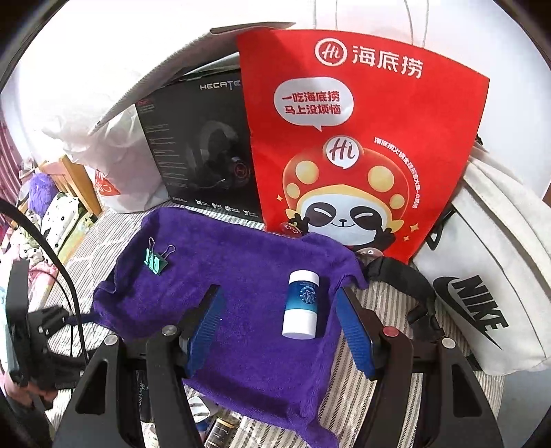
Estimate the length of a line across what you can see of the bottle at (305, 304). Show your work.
Actual span ≈ 3.4 cm
Edge pixels: (286, 303), (317, 306)
Apparent span = √((317 − 286)² + (306 − 303)²) = 31 px
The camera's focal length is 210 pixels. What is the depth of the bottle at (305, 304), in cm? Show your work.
Depth = focal length × actual span / apparent span = 210 × 3.4 / 31 = 23.0 cm
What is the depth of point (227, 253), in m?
0.30
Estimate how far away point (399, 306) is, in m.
0.24
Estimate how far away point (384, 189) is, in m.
0.20
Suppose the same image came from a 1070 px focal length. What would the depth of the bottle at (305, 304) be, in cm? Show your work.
Depth = focal length × actual span / apparent span = 1070 × 3.4 / 31 = 117.4 cm
